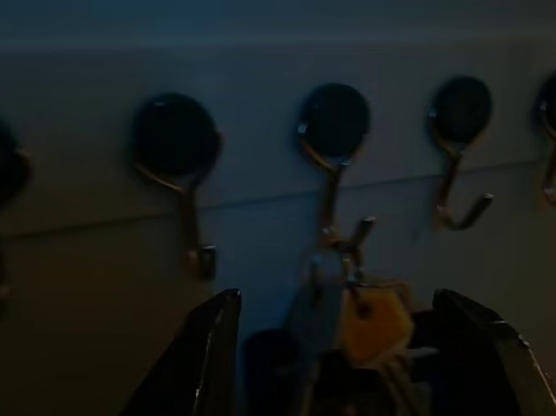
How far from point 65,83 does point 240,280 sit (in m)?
0.063

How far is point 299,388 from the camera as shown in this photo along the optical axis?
0.137 metres

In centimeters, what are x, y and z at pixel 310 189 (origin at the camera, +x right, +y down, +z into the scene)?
(0.9, -0.5, 14.3)

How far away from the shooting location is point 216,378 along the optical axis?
83 millimetres

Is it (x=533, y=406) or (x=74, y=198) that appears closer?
(x=533, y=406)

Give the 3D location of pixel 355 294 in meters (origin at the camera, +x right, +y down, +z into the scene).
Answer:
(0.020, 0.022, 0.133)

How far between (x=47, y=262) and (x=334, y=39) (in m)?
0.088

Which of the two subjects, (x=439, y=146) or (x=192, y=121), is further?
(x=439, y=146)

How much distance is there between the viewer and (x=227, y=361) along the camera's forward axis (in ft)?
0.306

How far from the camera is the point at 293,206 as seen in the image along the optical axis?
142 mm

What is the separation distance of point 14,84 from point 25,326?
54 mm

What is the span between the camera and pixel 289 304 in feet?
0.492

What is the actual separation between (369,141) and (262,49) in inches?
1.53

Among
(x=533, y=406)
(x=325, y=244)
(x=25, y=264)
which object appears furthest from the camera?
(x=325, y=244)

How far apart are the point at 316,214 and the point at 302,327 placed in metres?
0.031

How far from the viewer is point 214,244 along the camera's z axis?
0.136 m

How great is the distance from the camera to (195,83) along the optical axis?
12.5 centimetres

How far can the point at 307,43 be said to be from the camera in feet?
0.439

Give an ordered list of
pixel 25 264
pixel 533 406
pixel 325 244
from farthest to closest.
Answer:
pixel 325 244, pixel 25 264, pixel 533 406

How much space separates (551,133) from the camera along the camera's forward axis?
16.9 centimetres

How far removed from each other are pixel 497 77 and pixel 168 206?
0.106 meters

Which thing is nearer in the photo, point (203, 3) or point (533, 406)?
point (533, 406)

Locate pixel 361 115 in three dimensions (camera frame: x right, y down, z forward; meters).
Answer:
(0.022, -0.024, 0.139)
